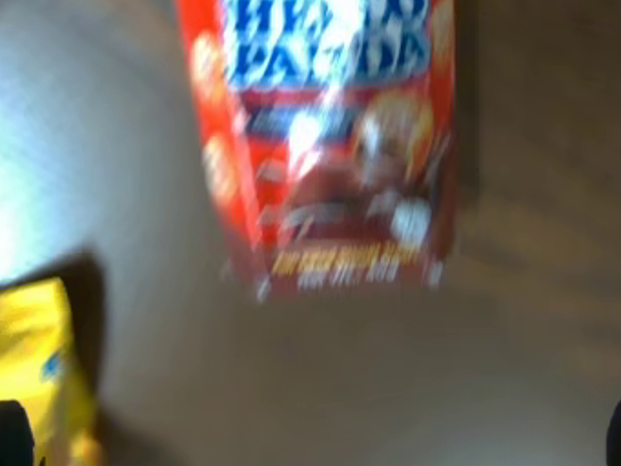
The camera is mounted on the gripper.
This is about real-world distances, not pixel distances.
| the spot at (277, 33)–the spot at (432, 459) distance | 202 mm |
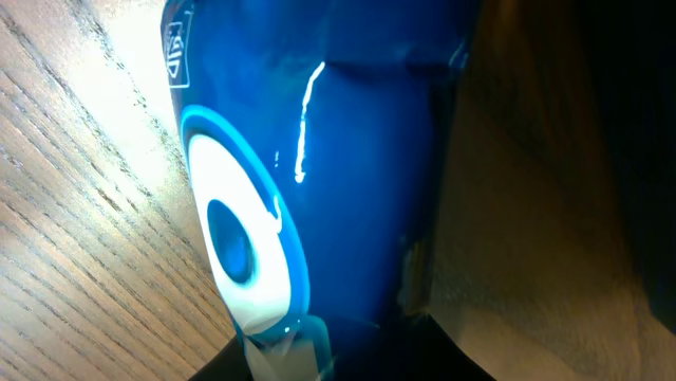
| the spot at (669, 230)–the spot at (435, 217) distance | 67 mm |
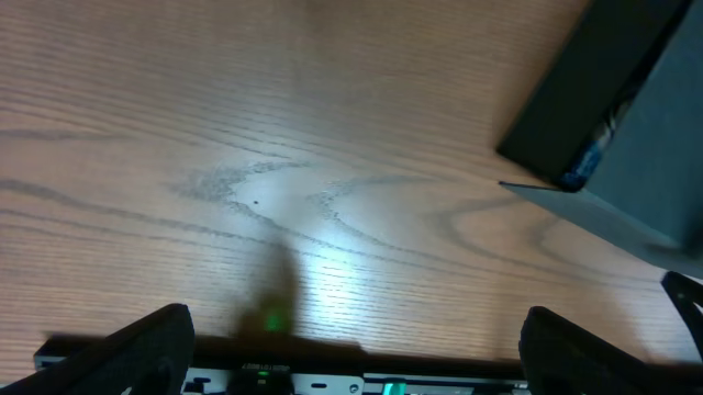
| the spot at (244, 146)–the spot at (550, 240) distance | 302 mm |
